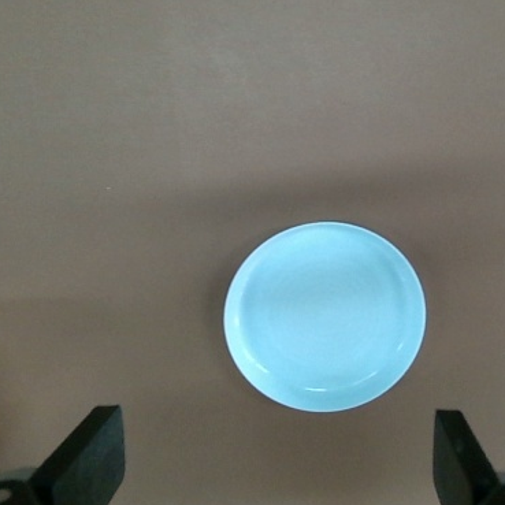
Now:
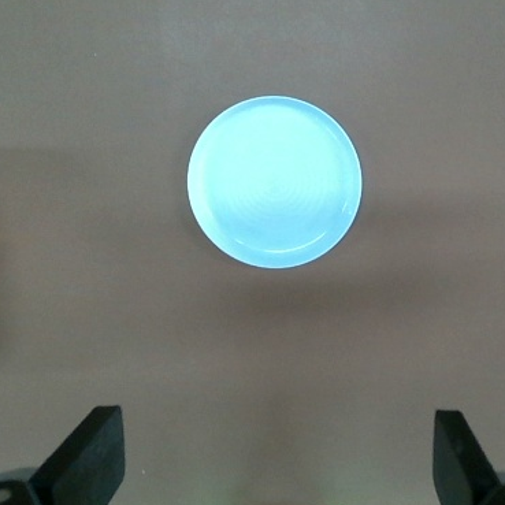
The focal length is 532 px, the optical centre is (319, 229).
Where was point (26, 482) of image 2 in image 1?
on the gripper
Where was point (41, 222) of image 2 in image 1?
[58, 377]
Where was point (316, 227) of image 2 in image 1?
[374, 360]
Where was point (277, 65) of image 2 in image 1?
[319, 183]
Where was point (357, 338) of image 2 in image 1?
[426, 476]
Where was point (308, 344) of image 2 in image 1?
[371, 486]
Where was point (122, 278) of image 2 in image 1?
[154, 432]
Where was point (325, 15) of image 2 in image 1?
[371, 124]
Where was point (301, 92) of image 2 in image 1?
[349, 211]
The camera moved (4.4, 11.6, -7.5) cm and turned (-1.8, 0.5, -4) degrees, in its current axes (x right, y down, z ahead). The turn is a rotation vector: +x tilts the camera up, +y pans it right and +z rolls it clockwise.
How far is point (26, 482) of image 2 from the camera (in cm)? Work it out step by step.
Match in image 1: it moves with the camera, so can't triangulate
Depth by eye ~ 11.4 cm
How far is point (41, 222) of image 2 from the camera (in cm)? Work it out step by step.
Match in image 1: (58, 377)
Lens distortion: small
Corrected for the turn = (58, 377) rotated by (1.8, -0.5, 4) degrees = (45, 341)
Shift in y = 341 - 222 = 119 px
Pixels from centre = 341 - 229 = 112 px
Depth = (focal length * move down - pixels from centre * move ahead) / shift = (532 * 11.6 - 112 * (-7.5)) / 119 = (6171.2 - (-840)) / 119 = 7011.2 / 119 = 58.9 cm
